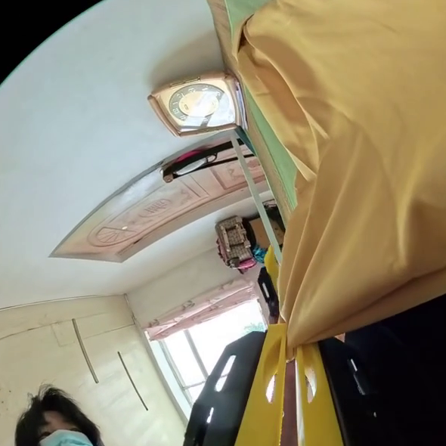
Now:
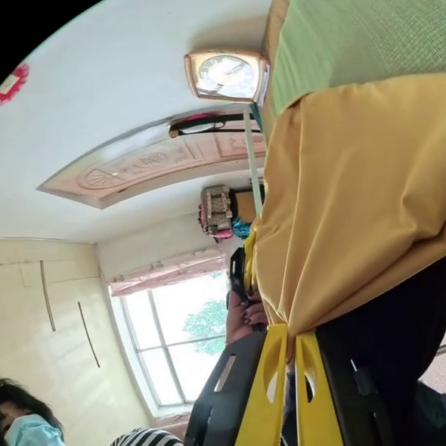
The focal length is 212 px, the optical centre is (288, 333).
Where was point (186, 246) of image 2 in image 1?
[213, 282]
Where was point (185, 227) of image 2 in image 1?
[208, 264]
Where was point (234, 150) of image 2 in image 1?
[236, 179]
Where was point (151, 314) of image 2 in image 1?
[191, 352]
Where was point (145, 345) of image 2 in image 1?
[190, 381]
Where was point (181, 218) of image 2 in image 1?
[202, 256]
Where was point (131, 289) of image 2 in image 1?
[167, 332]
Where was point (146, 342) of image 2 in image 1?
[190, 379]
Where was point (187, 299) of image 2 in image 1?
[223, 333]
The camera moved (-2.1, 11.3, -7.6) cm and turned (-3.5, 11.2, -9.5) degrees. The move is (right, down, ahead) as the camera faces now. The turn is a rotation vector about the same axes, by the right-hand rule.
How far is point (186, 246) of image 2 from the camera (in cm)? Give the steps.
In image 1: (213, 282)
Lens distortion: too large to triangulate
Depth by eye ≈ 269.3 cm
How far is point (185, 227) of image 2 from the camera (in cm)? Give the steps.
In image 1: (208, 264)
Lens distortion: too large to triangulate
Depth by eye ≈ 261.0 cm
